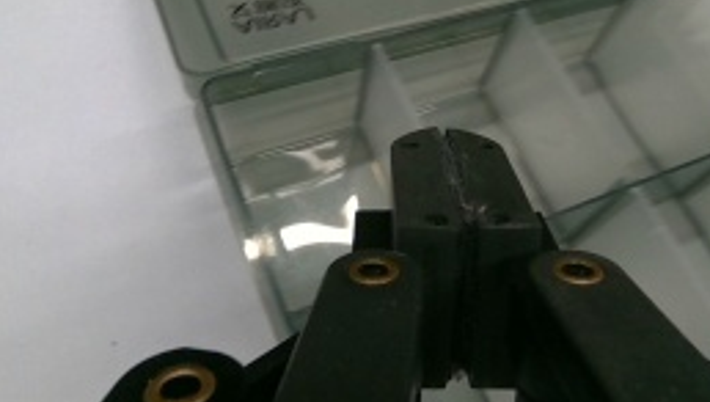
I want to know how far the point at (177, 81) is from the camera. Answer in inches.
~8.0 inches.
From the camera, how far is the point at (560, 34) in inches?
~8.3 inches.
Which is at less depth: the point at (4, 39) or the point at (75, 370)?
The point at (75, 370).
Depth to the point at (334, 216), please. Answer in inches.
~7.3 inches.
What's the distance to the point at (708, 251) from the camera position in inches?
~7.6 inches.
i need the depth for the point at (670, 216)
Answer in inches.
~7.8 inches.
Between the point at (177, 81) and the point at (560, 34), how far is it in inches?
~5.3 inches.
